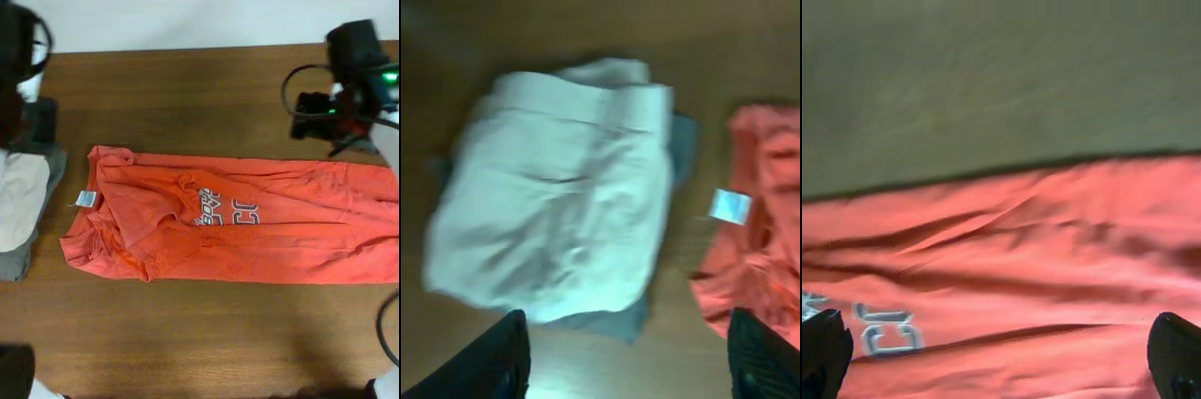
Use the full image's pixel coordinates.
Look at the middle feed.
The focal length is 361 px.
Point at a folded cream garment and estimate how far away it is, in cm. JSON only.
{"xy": [553, 189], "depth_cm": 40.4}
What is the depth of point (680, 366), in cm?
41.7
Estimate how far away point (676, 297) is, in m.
0.42
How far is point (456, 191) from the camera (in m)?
0.39
